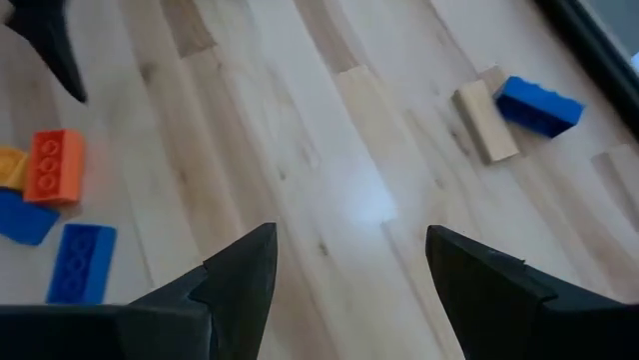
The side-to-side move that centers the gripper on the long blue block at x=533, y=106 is 16.7 centimetres to the right.
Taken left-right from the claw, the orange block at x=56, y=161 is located 24.9 centimetres to the left.
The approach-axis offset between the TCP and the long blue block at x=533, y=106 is 18.1 centimetres.
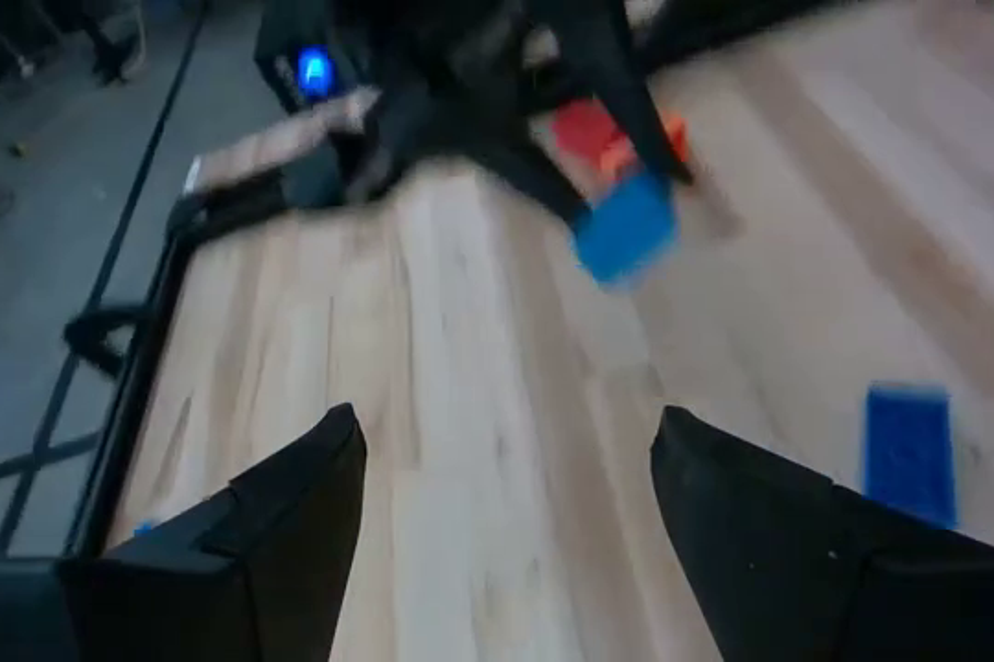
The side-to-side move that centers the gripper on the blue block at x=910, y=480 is 19.0 centimetres to the right.
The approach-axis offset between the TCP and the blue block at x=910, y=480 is 12.5 centimetres.
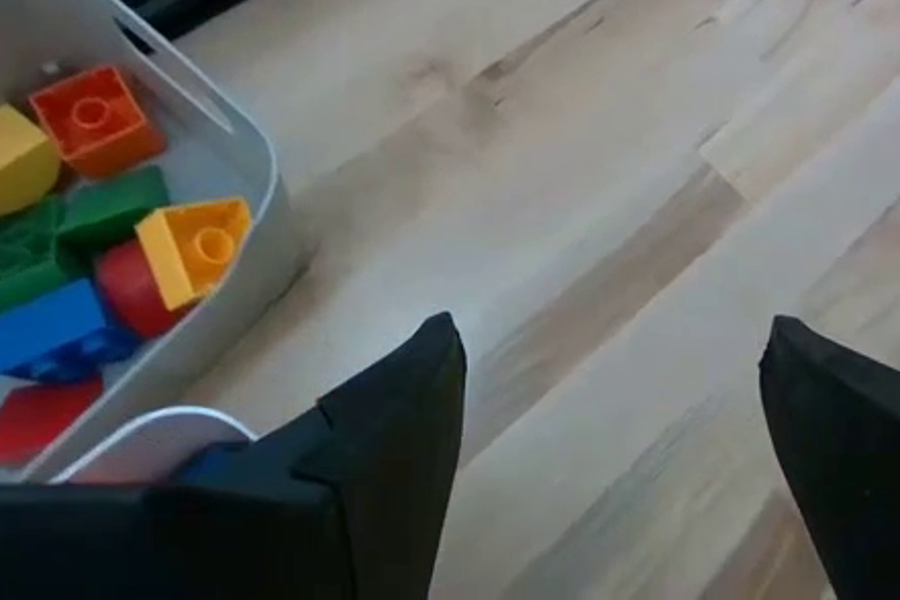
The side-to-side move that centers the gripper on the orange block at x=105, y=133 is 18.2 centimetres to the left.
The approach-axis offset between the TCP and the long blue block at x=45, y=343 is 9.5 centimetres.
